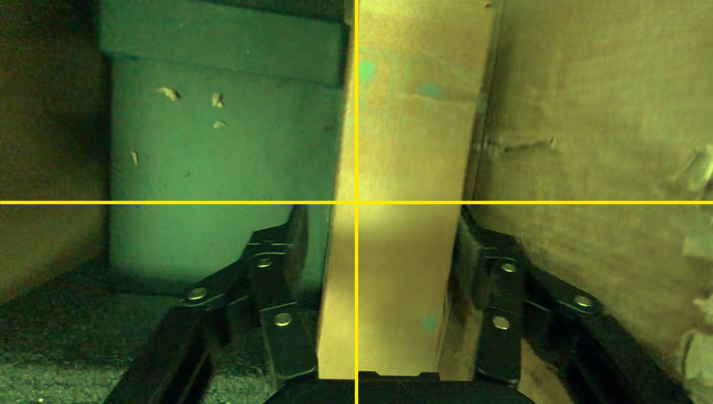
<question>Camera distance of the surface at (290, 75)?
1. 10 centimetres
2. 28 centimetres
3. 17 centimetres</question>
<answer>2</answer>
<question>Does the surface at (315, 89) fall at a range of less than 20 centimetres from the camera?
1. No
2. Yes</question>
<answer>1</answer>
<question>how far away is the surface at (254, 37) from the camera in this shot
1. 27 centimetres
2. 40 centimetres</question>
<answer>1</answer>
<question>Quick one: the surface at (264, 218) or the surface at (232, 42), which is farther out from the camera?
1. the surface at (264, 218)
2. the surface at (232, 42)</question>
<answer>1</answer>
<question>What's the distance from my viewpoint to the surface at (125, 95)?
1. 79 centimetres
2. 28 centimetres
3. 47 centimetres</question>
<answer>2</answer>
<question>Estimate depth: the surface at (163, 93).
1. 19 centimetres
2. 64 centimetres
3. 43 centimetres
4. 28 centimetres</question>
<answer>4</answer>
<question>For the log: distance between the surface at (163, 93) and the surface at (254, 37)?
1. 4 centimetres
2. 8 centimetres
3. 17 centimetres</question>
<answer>2</answer>
